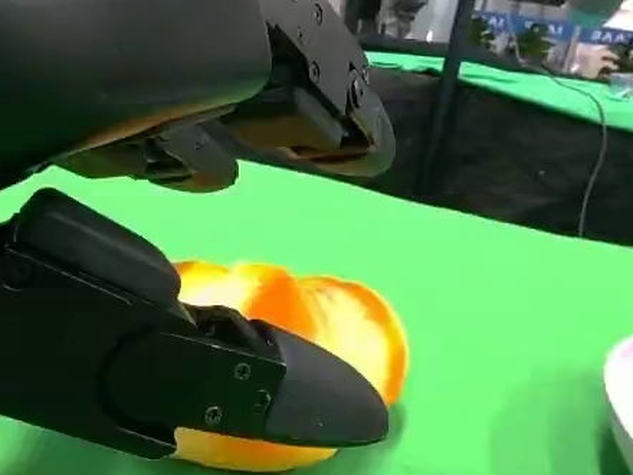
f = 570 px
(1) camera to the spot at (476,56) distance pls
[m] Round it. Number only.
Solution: 1.06
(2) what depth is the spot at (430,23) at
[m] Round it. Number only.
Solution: 1.55
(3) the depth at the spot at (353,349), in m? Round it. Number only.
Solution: 0.16
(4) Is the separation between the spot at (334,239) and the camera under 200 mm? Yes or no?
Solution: No
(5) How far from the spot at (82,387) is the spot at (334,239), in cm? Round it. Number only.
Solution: 30
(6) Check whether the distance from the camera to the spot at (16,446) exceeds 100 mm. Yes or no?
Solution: Yes
